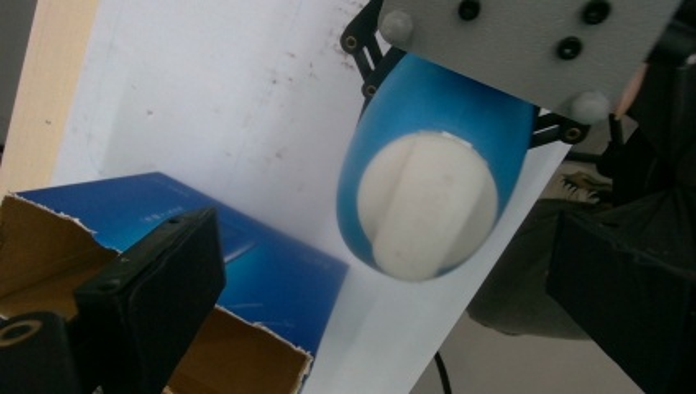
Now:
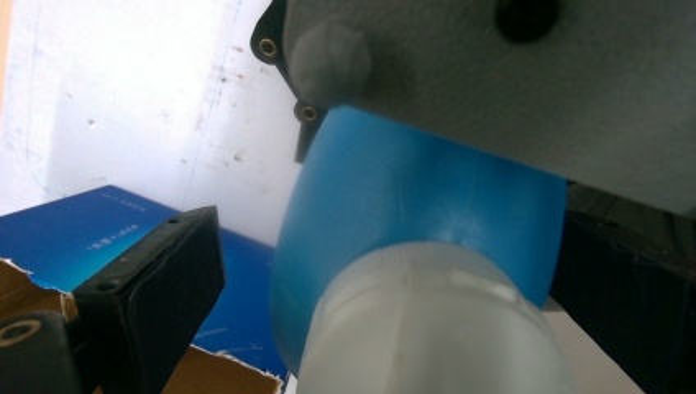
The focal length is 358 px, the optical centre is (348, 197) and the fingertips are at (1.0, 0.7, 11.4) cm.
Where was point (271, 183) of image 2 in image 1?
[308, 181]
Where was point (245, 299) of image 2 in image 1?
[278, 283]
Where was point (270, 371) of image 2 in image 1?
[301, 346]
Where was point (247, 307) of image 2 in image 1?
[280, 290]
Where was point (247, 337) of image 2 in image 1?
[280, 314]
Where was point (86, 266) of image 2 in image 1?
[139, 235]
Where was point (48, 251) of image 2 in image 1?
[110, 218]
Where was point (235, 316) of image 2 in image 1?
[269, 293]
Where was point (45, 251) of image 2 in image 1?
[106, 218]
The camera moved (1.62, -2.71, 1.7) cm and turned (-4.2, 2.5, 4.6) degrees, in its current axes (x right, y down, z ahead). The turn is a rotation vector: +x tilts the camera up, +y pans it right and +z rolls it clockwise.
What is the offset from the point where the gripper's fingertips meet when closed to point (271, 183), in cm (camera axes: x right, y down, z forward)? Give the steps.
In image 1: (308, 181)
Lens distortion: small
Corrected for the turn = (308, 181) rotated by (4.2, -2.5, -4.6) degrees = (290, 158)
Parallax in y = 158 - 183 = -25 px
Pixels from centre = 158 - 197 = -39 px
Depth = (focal length × move down - pixels from centre × move ahead) / parallax = (358 × (-2.71) - (-39) × 1.7) / (-25) = (-970.18 - (-66.3)) / (-25) = -903.88 / (-25) = 36.2 cm
Right of the camera = (x - centre x) × depth / focal length = (271 - 348) × 36.2 / 358 = -7.8 cm
Down from the camera = (y - centre y) × depth / focal length = (183 - 197) × 36.2 / 358 = -1.4 cm
From the fingertips = (right, down, depth) - fingertips = (-7.8, -1.4, 36.2) - (1.0, 0.7, 11.4) = (-8.8, -2.1, 24.8) cm
Would closing now pinch that exact spot? no
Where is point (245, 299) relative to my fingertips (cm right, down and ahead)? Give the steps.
In image 1: (278, 283)
Lens distortion: small
Corrected for the turn = (278, 283) rotated by (4.2, -2.5, -4.6) degrees = (269, 262)
Parallax in y = 262 - 299 = -37 px
Pixels from centre = 262 - 197 = 65 px
Depth = (focal length × move down - pixels from centre × move ahead) / parallax = (358 × (-2.71) - 65 × 1.7) / (-37) = (-970.18 - 110.5) / (-37) = -1080.68 / (-37) = 29.2 cm
Right of the camera = (x - centre x) × depth / focal length = (245 - 348) × 29.2 / 358 = -8.4 cm
Down from the camera = (y - centre y) × depth / focal length = (299 - 197) × 29.2 / 358 = 8.3 cm
From the fingertips = (right, down, depth) - fingertips = (-8.4, 8.3, 29.2) - (1.0, 0.7, 11.4) = (-9.4, 7.6, 17.8) cm
Would closing now pinch that exact spot? no
